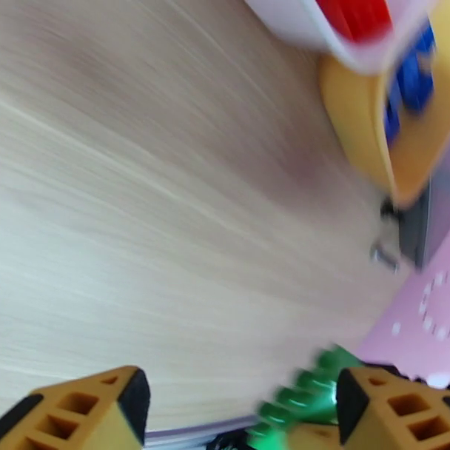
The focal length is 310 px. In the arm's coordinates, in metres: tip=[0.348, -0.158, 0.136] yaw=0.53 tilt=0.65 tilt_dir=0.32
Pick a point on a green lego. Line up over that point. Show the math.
Green lego: pixel (308, 402)
Where the gripper would land: (115, 215)
Error right in the image ≈ 0.028 m
Error up in the image ≈ -0.039 m
Image right, in the arm's axes = (cos(yaw), sin(yaw)) = (cos(0.53), sin(0.53)) = (0.863, 0.506)
Image up, in the arm's axes = (-sin(yaw), cos(yaw)) = (-0.506, 0.863)
Move = error right * image right + error up * image up = 0.028 * (0.863, 0.506) + (-0.039) * (-0.506, 0.863) = (0.044, -0.019) m
Target = tip + move = (0.348, -0.158) + (0.044, -0.019) = (0.392, -0.177) m
Distance to move = sqrt(0.044^2 + (-0.019)^2) = 0.048 m
Already lined up (within 0.02 m)? 0.048 >= 0.02, so no
